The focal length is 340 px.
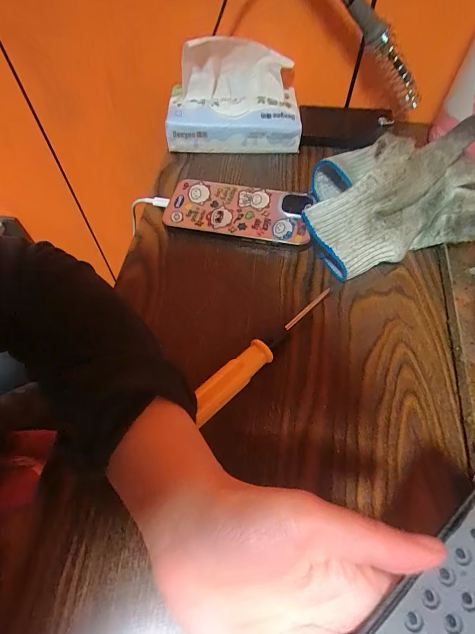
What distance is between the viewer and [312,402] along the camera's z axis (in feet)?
0.79

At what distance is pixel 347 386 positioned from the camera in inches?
9.68

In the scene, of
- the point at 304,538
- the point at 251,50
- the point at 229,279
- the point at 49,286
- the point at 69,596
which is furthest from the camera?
the point at 251,50

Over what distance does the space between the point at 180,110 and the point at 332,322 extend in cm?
27.5

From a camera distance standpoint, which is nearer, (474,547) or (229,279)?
(474,547)

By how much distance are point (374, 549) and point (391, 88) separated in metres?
0.43

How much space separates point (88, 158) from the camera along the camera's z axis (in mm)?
232

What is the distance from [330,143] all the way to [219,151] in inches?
5.02

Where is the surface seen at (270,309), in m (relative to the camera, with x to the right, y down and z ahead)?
(0.028, -0.006, 0.282)

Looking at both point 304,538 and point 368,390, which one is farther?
point 368,390

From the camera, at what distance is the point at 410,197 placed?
0.28 m

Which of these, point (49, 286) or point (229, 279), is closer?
point (49, 286)

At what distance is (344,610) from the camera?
136 mm

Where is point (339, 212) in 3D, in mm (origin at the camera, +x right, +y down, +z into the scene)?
(82, -84, 269)

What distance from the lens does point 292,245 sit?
0.31 m

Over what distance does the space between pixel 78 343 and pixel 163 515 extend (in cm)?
17.3

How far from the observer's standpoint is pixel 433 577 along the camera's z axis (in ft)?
0.45

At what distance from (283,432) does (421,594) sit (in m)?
0.11

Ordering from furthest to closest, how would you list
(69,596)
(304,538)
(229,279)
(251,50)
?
(251,50), (229,279), (69,596), (304,538)

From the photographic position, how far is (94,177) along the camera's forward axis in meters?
0.26

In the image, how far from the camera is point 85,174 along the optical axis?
10.13 inches

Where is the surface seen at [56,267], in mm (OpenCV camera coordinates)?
(-127, -35, 236)

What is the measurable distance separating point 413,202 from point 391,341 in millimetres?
126
